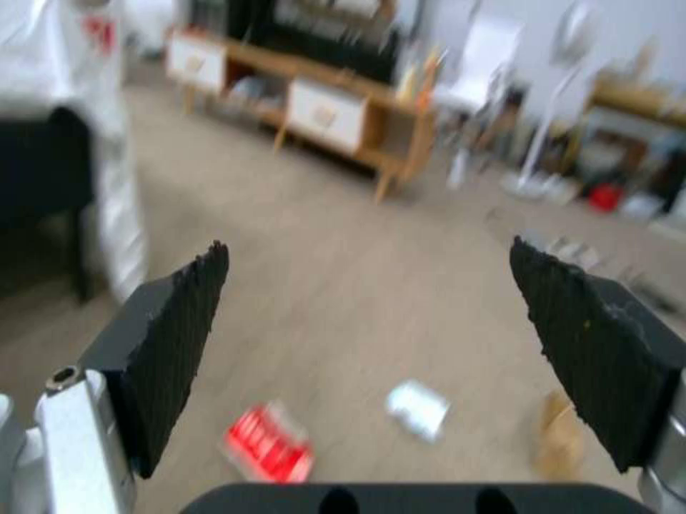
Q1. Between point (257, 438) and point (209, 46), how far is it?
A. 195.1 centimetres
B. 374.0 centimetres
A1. A

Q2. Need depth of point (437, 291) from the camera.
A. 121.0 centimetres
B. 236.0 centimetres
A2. A

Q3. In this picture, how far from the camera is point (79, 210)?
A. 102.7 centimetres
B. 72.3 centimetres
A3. B

